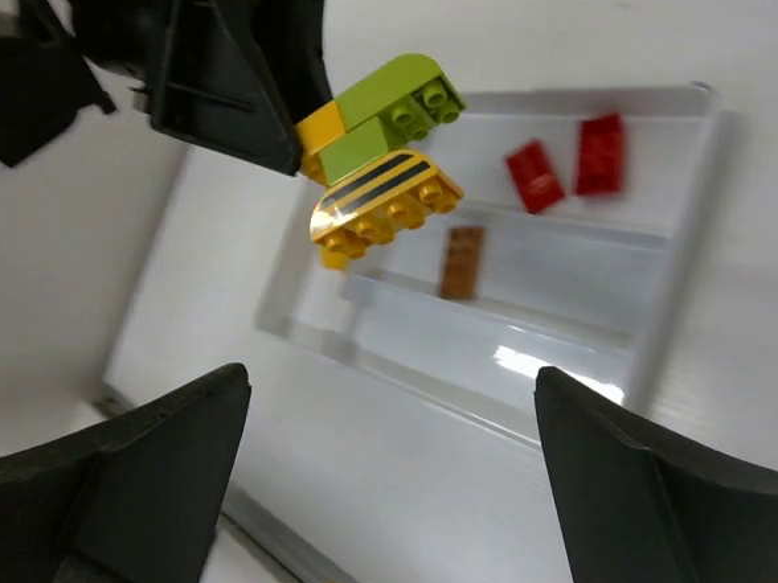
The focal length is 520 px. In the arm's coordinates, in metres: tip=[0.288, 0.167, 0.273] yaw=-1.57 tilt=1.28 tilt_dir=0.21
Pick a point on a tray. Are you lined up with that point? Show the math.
Tray: at (581, 280)
Going straight down, the gripper lands at: (626, 443)
Error right in the image ≈ -0.016 m
Error up in the image ≈ 0.118 m
Image right, in the arm's axes = (cos(yaw), sin(yaw)) = (cos(-1.57), sin(-1.57)) = (0.001, -1.000)
Image up, in the arm's axes = (-sin(yaw), cos(yaw)) = (1.000, 0.001)
Move = error right · image right + error up · image up = -0.016 · (0.001, -1.000) + 0.118 · (1.000, 0.001) = (0.118, 0.016) m
Goal = tip + move = (0.288, 0.167) + (0.118, 0.016) = (0.406, 0.183) m
Length of the move = √(0.118² + 0.016²) = 0.119 m
Lined up (within 0.02 m)? 0.119 ≥ 0.02, so no
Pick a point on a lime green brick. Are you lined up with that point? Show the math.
Lime green brick: at (369, 140)
Going straight down, the gripper lands at: (626, 443)
Error right in the image ≈ -0.030 m
Error up in the image ≈ 0.108 m
Image right, in the arm's axes = (cos(yaw), sin(yaw)) = (cos(-1.57), sin(-1.57)) = (0.001, -1.000)
Image up, in the arm's axes = (-sin(yaw), cos(yaw)) = (1.000, 0.001)
Move = error right · image right + error up · image up = -0.030 · (0.001, -1.000) + 0.108 · (1.000, 0.001) = (0.108, 0.030) m
Goal = tip + move = (0.288, 0.167) + (0.108, 0.030) = (0.396, 0.197) m
Length of the move = √(0.108² + 0.030²) = 0.112 m
Lined up (within 0.02 m)? 0.112 ≥ 0.02, so no
